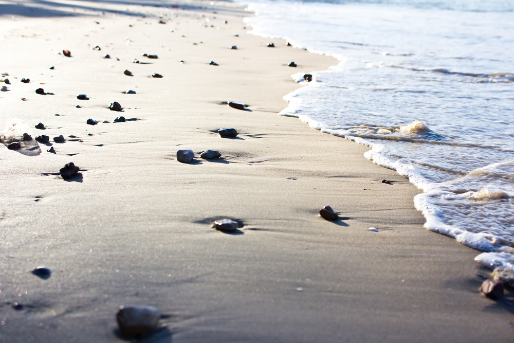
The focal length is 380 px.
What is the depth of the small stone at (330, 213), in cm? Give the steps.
Opposite edges: (324, 206), (336, 219)
Actual size ≈ 8.8 cm
Size in pixels = √((336 - 324)² + (219 - 206)²) = 18 px
Depth = focal length × actual size / size in pixels = 380 × 8.8 / 18 = 185.8 cm
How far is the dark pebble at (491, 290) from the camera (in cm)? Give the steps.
Opposite edges: (480, 288), (503, 288)
Actual size ≈ 9.0 cm
Size in pixels = 503 - 480 = 23 px
Depth = focal length × actual size / size in pixels = 380 × 9.0 / 23 = 148.7 cm
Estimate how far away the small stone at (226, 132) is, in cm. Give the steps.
Opposite edges: (218, 132), (237, 132)
Actual size ≈ 15.1 cm
Size in pixels = 237 - 218 = 19 px
Depth = focal length × actual size / size in pixels = 380 × 15.1 / 19 = 302.0 cm
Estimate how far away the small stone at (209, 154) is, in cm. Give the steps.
Opposite edges: (200, 154), (221, 154)
Actual size ≈ 14.0 cm
Size in pixels = 221 - 200 = 21 px
Depth = focal length × actual size / size in pixels = 380 × 14.0 / 21 = 253.3 cm
